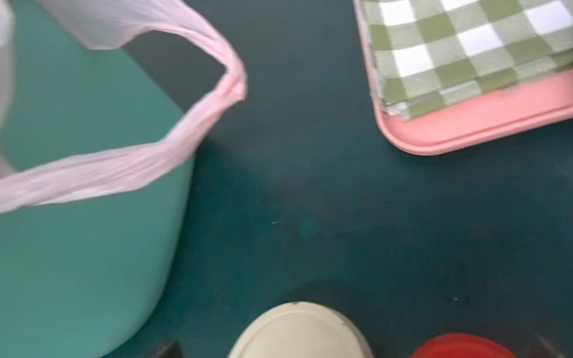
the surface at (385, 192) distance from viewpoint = 21.7 cm
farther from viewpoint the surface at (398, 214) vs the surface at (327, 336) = The surface at (398, 214)
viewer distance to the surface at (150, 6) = 19.4 cm
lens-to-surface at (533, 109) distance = 19.0 cm
